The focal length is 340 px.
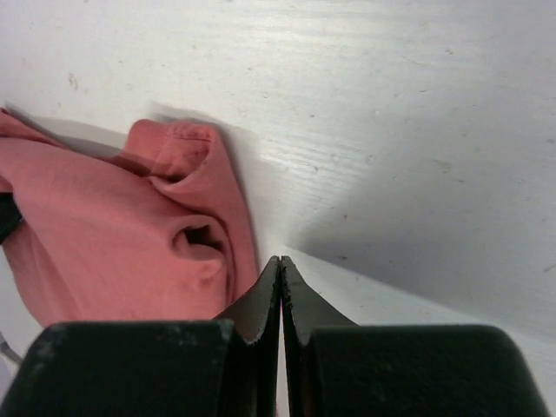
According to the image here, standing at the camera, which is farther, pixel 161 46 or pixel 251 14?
pixel 161 46

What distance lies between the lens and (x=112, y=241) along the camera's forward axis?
17.6cm

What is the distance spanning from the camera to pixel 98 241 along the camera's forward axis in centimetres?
18.5

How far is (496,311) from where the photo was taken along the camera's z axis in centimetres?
12.0

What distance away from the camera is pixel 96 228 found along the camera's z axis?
175 mm

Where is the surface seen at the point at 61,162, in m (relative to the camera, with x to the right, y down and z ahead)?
(-0.121, -0.028, 0.183)

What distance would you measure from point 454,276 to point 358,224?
39 millimetres

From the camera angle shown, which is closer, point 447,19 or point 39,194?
point 447,19

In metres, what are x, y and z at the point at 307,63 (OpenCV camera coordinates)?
(0.007, -0.051, 0.115)

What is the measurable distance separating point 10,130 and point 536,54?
28.5 centimetres

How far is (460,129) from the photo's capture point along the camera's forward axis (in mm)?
100

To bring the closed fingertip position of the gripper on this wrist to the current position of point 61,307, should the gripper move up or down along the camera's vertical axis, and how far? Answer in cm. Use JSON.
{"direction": "down", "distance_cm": 5.6}

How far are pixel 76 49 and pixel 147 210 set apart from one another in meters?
0.094

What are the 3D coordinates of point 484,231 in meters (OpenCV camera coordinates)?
(0.065, 0.006, 0.110)

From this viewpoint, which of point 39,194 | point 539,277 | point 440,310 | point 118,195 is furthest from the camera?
point 39,194

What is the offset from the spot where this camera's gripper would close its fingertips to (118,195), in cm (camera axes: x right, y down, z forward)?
(-7.7, -2.7, 1.0)

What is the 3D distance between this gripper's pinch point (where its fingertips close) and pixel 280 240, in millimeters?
10

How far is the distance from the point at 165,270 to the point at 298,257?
6.5cm

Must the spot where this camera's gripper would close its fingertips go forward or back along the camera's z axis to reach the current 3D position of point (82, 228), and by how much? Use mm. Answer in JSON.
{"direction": "forward", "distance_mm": 33}

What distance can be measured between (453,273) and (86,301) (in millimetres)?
233

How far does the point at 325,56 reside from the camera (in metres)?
0.111

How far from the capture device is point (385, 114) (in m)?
0.109

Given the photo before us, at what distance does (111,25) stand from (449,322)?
0.628ft

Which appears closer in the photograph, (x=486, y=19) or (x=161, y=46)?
(x=486, y=19)

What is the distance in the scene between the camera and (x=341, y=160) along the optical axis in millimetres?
124

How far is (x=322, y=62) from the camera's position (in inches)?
4.41

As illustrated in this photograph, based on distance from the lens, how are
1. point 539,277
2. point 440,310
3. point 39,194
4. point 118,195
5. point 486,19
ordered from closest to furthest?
point 486,19 < point 539,277 < point 440,310 < point 118,195 < point 39,194
